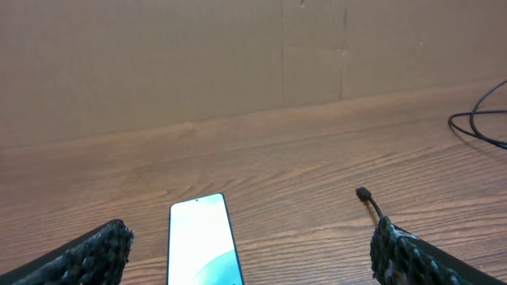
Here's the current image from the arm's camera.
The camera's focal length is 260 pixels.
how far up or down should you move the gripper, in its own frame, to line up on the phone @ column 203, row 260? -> 6.4 inches down
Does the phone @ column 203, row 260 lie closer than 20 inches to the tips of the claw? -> yes
